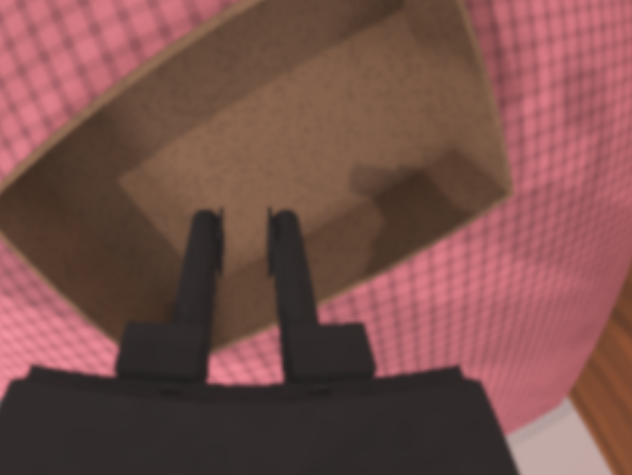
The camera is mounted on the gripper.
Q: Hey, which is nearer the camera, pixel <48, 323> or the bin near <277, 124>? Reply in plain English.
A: The bin near <277, 124>.
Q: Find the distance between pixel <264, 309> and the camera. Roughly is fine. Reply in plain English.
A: 239 millimetres from the camera.
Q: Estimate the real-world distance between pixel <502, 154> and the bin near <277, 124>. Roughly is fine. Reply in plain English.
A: Estimated: 135 millimetres.
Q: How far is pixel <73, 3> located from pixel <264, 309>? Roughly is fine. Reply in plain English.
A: 222 millimetres or so.
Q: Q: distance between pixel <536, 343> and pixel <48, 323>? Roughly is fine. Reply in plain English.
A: ~606 millimetres
